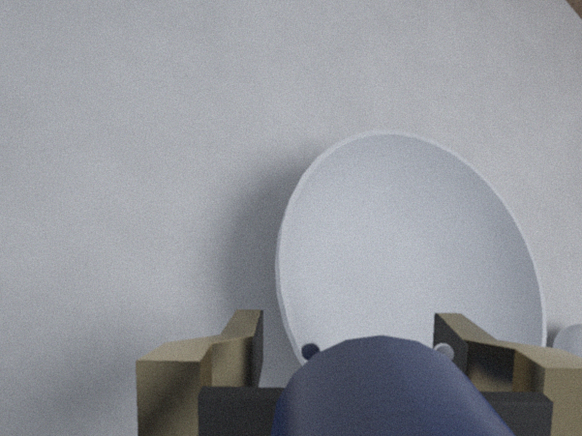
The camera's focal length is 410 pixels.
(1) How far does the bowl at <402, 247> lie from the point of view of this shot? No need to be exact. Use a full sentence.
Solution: Measured from the camera, the bowl at <402, 247> is 29 cm away.
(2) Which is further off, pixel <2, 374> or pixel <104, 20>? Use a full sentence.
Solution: Depth comparison of pixel <2, 374> and pixel <104, 20>: the farther is pixel <104, 20>.
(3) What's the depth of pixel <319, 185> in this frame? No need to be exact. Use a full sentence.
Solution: The z-distance from the camera to pixel <319, 185> is 24 cm.
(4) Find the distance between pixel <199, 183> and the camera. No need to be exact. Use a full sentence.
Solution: From the viewpoint of this photo, pixel <199, 183> is 25 cm away.
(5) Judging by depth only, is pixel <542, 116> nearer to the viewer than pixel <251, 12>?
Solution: no
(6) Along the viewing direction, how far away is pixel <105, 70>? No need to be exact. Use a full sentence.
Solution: The distance from the camera to pixel <105, 70> is 25 cm.
